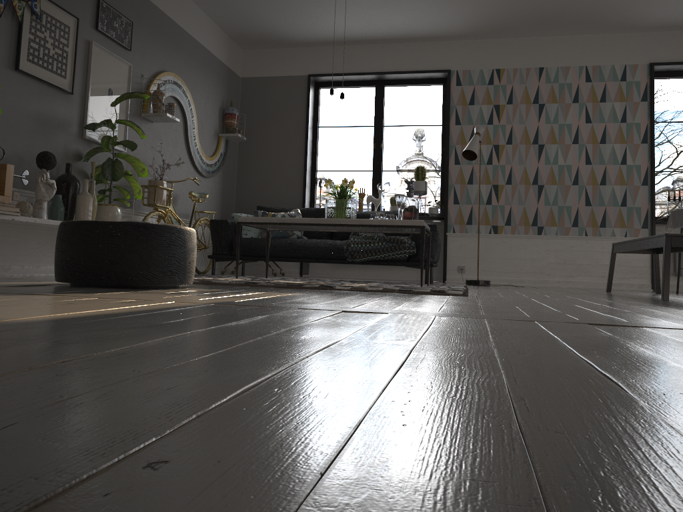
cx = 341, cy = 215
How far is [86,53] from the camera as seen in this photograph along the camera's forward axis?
187 inches

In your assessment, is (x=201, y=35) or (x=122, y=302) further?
(x=201, y=35)

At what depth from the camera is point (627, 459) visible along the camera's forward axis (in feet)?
1.67

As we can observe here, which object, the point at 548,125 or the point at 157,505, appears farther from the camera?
the point at 548,125

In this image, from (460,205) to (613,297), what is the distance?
296cm

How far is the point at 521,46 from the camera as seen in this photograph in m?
7.18

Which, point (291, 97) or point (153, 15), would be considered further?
point (291, 97)

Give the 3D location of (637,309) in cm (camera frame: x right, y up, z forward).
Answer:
(140, -44, 278)

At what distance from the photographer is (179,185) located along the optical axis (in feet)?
20.6

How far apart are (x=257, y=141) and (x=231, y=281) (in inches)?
161

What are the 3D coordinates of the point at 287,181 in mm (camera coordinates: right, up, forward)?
(-696, 450, 7646)

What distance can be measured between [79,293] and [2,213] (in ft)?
4.84

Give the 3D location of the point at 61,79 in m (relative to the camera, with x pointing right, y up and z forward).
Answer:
(-2.10, 1.02, 4.43)

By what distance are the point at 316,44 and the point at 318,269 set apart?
2.93m

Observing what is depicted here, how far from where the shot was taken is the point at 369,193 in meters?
39.0

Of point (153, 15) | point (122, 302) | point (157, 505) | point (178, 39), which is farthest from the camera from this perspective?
point (178, 39)

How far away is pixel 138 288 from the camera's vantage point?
3.03m

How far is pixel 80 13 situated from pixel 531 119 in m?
4.99

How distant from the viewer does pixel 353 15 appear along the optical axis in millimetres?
6725

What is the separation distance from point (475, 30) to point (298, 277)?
362 cm

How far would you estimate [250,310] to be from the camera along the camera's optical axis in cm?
189

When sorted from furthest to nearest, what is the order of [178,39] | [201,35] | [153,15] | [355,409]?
[201,35] → [178,39] → [153,15] → [355,409]

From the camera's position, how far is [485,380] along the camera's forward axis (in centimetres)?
84
